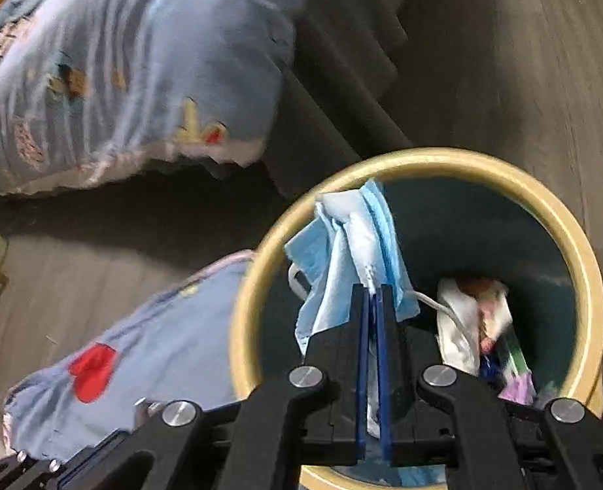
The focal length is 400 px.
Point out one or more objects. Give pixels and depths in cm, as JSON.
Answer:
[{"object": "mask", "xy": [350, 245], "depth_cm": 14.7}]

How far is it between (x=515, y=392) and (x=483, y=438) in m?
0.35

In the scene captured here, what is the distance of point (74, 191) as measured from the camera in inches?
47.16

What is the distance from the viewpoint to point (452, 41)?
0.73m

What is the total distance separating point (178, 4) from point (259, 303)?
0.26m

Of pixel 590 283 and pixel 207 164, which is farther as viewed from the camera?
pixel 207 164

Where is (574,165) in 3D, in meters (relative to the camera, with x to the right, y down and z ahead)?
(0.402, -0.111, 0.488)

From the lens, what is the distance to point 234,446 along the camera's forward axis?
6.5 cm

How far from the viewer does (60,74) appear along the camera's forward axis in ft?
1.80

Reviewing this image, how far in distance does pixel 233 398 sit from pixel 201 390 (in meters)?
0.04

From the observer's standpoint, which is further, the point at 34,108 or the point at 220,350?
the point at 34,108

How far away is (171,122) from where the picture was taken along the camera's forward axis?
1.123 feet

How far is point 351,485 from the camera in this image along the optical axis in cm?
21.1

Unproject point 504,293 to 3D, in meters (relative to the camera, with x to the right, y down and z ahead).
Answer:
(0.199, 0.052, 0.361)

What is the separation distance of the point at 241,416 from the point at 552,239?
240mm

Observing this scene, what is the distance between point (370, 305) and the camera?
119mm

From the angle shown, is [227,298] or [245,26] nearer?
[245,26]

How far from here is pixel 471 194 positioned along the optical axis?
0.941 feet
